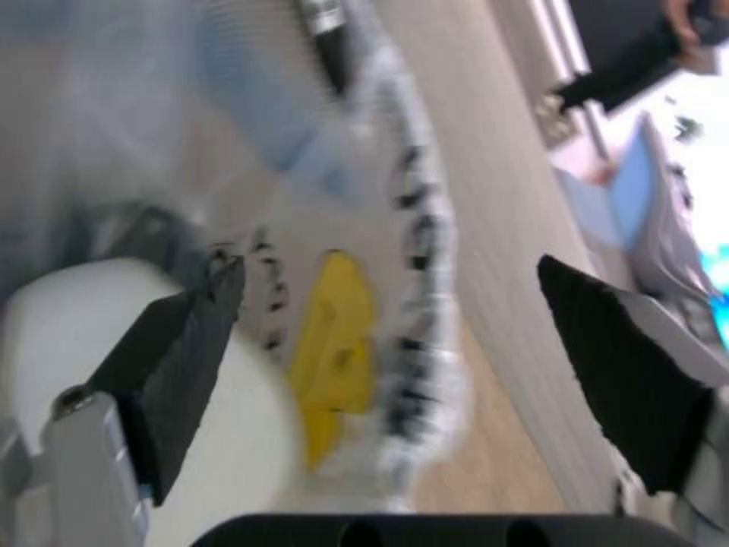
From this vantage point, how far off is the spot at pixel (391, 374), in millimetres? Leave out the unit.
181

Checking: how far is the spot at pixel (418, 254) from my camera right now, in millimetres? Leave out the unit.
180

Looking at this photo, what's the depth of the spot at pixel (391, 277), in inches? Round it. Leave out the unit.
7

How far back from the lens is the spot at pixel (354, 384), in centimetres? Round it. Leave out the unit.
19

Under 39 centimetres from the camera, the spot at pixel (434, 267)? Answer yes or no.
Yes

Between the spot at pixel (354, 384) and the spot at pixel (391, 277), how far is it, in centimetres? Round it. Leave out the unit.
5

